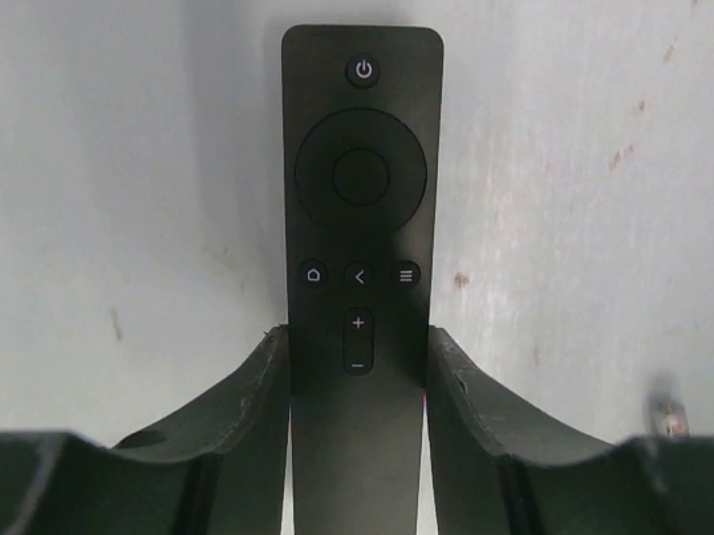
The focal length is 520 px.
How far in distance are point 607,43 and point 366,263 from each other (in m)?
0.09

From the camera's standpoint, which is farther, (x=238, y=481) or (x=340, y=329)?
(x=340, y=329)

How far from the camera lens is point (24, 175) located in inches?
5.61

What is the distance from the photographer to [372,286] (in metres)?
0.14

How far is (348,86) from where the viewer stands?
123 millimetres

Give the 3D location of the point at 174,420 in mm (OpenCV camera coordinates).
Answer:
(-31, 26, 89)

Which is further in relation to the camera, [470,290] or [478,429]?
[470,290]

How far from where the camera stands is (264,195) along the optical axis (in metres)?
0.15

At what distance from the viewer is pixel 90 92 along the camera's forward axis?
13.7 cm

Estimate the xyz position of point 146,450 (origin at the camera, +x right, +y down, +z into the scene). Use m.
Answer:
(-0.030, 0.026, 0.074)

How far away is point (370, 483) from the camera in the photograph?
155 millimetres

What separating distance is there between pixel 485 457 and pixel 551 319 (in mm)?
96

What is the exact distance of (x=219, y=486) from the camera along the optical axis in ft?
0.24

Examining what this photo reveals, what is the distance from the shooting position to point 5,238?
0.15 m

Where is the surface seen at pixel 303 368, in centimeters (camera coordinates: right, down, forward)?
(-1.5, 2.8, 14.4)

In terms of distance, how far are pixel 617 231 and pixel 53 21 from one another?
0.17 meters

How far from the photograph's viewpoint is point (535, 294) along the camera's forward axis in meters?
0.16

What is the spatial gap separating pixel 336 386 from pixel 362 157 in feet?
0.21

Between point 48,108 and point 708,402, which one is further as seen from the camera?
point 708,402

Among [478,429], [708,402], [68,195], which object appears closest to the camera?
[478,429]

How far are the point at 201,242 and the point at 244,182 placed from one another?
2.2 centimetres

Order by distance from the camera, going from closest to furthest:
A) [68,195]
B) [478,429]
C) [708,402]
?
[478,429], [68,195], [708,402]

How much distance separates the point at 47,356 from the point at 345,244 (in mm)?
100
